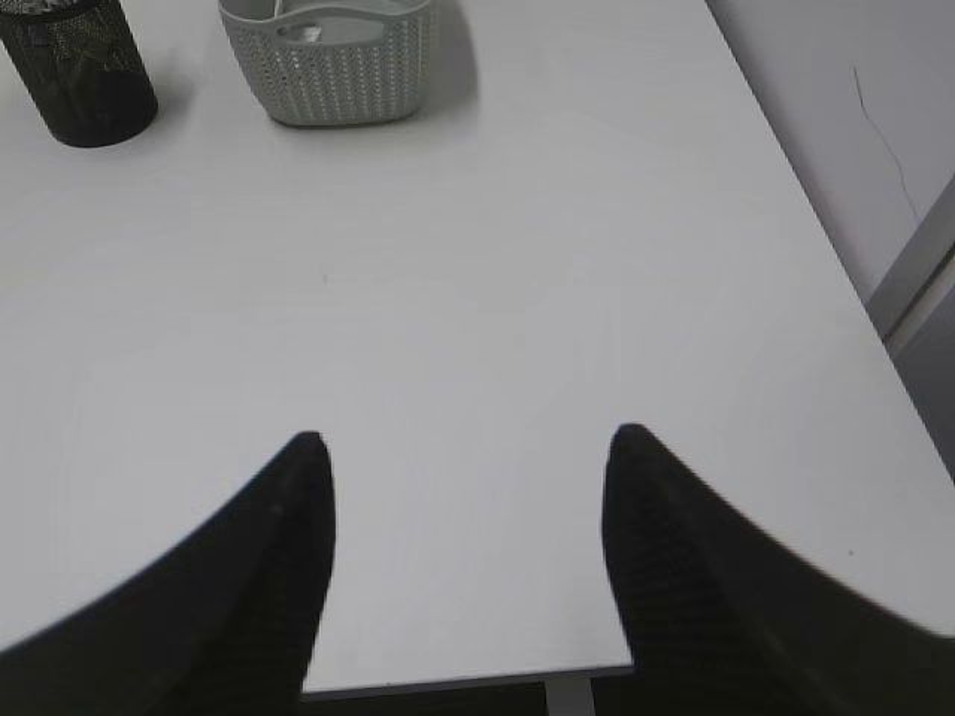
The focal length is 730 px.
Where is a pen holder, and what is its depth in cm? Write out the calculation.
Pixel: (79, 72)
Edges: (26, 85), (134, 42)
Size in pixels = √((134 − 26)² + (85 − 42)²) = 116 px
True size ≈ 7.5 cm
Depth = focal length × true size ÷ size in pixels = 730 × 7.5 ÷ 116 = 47.2 cm
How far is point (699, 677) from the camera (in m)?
0.080
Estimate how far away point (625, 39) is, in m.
0.602
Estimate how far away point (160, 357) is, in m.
0.410
